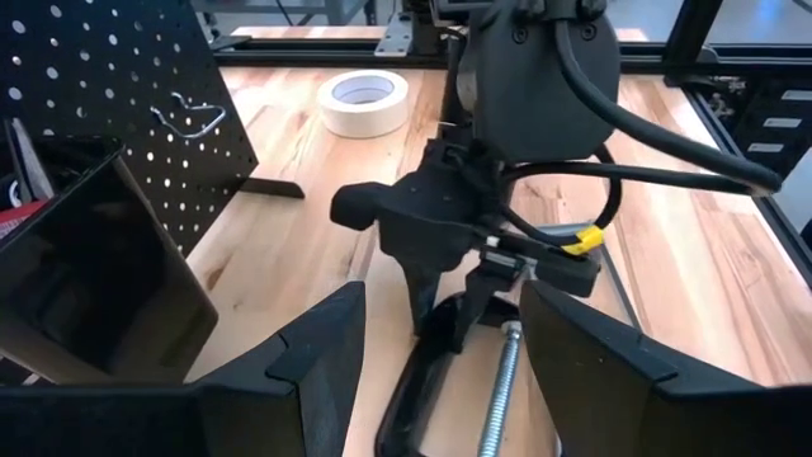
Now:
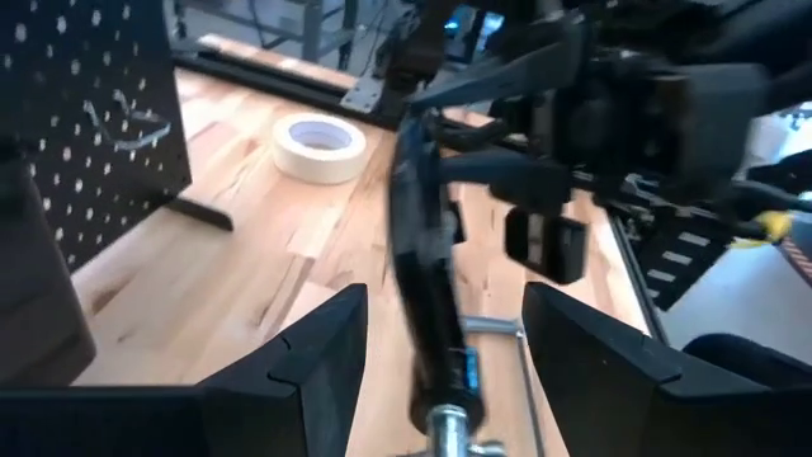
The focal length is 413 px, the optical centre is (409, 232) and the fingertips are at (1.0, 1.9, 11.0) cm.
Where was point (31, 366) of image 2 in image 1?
[179, 338]
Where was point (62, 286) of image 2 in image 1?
[182, 269]
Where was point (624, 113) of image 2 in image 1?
out of view
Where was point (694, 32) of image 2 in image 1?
out of view
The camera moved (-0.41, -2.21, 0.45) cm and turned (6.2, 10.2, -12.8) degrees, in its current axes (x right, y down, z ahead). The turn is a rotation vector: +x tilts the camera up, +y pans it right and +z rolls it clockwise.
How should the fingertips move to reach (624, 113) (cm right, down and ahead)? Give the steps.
Match in image 1: out of view, so can't triangulate
Depth ≈ 20.2 cm
Right of the camera ≈ 10.7 cm
Down from the camera ≈ -5.9 cm
Offset = (right, down, depth) − fingertips = (10.7, -5.9, 20.2) − (1.0, 1.9, 11.0) = (9.7, -7.8, 9.2) cm
Between the fingers? no
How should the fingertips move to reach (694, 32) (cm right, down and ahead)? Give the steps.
Match in image 1: out of view, so can't triangulate
Depth ≈ 22.0 cm
Right of the camera ≈ 15.5 cm
Down from the camera ≈ -10.8 cm
Offset = (right, down, depth) − fingertips = (15.5, -10.8, 22.0) − (1.0, 1.9, 11.0) = (14.5, -12.7, 11.0) cm
Between the fingers? no
